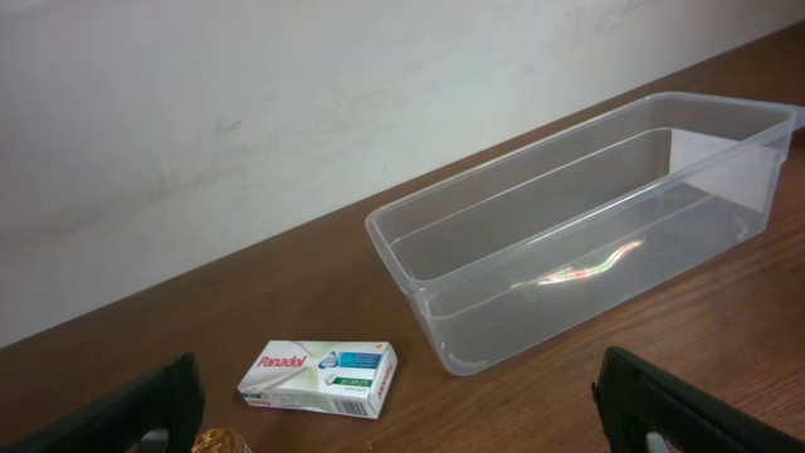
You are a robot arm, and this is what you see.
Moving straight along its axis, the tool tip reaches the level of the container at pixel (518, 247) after 0.154 meters.
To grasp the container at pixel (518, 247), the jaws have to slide right.
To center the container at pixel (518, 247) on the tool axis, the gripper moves 0.072 meters to the right and 0.052 meters down.
